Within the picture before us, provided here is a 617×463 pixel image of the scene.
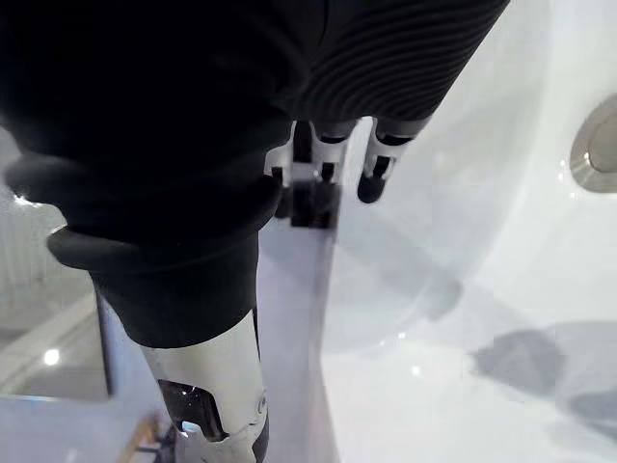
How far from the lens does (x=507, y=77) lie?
206 millimetres

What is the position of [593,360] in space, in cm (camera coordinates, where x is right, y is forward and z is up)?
(14.2, 14.0, -5.7)

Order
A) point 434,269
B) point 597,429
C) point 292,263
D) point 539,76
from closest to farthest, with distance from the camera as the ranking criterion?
point 597,429 < point 539,76 < point 434,269 < point 292,263

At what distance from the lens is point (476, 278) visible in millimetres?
234

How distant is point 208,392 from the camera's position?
2.60 inches

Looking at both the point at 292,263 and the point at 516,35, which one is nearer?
the point at 516,35

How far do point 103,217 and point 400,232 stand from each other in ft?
0.776

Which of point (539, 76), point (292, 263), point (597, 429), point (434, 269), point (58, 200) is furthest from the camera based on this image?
point (292, 263)

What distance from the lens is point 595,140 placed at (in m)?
0.167

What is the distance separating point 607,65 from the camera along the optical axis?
15.4 cm

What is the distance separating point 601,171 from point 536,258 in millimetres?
60

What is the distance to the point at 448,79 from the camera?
2.99 inches

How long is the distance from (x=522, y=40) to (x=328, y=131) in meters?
0.181

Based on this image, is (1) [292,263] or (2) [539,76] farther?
(1) [292,263]

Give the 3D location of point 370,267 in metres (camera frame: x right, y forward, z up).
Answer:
(0.063, 0.267, -0.023)

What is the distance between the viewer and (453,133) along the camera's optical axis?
22.5 cm

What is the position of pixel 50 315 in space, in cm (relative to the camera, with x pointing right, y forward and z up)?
(-34.6, 40.0, -10.1)

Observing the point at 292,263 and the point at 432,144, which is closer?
the point at 432,144

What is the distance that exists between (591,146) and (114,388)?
1.933 feet

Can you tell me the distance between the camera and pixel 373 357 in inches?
10.76

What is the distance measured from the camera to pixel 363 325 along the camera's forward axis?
28.2 centimetres

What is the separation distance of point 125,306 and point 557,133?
253mm

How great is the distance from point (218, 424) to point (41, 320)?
18.90 inches
